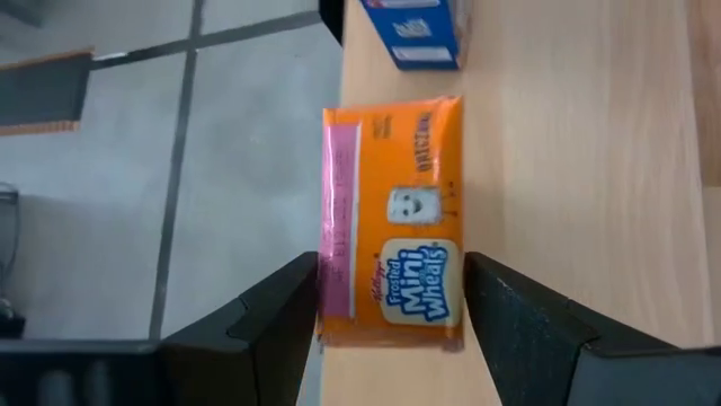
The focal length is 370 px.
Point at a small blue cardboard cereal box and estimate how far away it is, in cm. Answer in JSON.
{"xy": [421, 26], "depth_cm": 18.7}
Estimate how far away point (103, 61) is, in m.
2.058
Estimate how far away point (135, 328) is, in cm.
165.6
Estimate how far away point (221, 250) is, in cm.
154.0
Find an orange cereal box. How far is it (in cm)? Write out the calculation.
Location: (391, 238)
Opposite edges: (389, 345), (393, 104)
Size in pixels = √((393 − 389)² + (345 − 104)²) = 241 px
Actual size ≈ 6.4 cm
Depth = focal length × actual size / size in pixels = 370 × 6.4 / 241 = 9.8 cm
